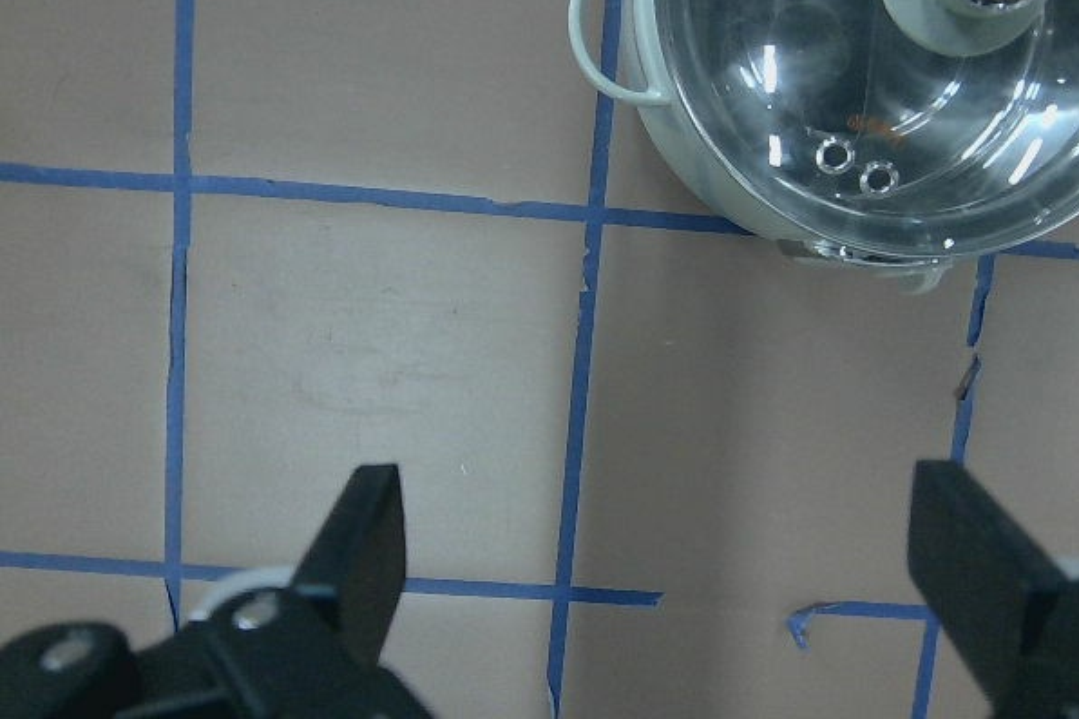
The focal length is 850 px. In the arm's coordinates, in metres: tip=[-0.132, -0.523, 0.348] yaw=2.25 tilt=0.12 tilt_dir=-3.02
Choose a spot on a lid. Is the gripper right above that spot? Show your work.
Lid: at (967, 80)
Spot straight below the gripper: (589, 288)
Gap right in the image: about 0.198 m
Gap up in the image: about 0.111 m
Image right, in the arm's axes = (cos(yaw), sin(yaw)) = (cos(2.25), sin(2.25)) = (-0.628, 0.778)
Image up, in the arm's axes = (-sin(yaw), cos(yaw)) = (-0.778, -0.628)
Move = gap right * image right + gap up * image up = 0.198 * (-0.628, 0.778) + 0.111 * (-0.778, -0.628) = (-0.211, 0.084) m
New position = tip + move = (-0.132, -0.523) + (-0.211, 0.084) = (-0.343, -0.439) m
Distance to move = sqrt((-0.211)^2 + 0.084^2) = 0.227 m
Lined up (within 0.02 m)? 0.227 >= 0.02, so no
